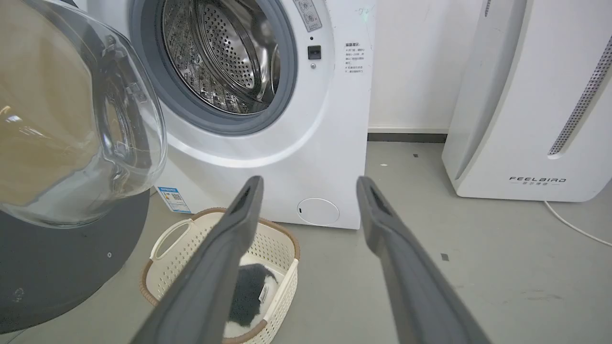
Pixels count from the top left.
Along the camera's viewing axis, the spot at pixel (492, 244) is 59.9 centimeters out.
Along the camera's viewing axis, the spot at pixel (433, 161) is 89.1 centimeters out.
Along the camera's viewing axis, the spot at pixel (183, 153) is 58.8 centimeters out.
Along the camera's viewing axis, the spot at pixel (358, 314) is 50.7 centimeters out.
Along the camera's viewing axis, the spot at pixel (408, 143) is 100.8 centimeters out.
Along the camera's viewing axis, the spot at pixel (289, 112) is 48.3 centimeters out.
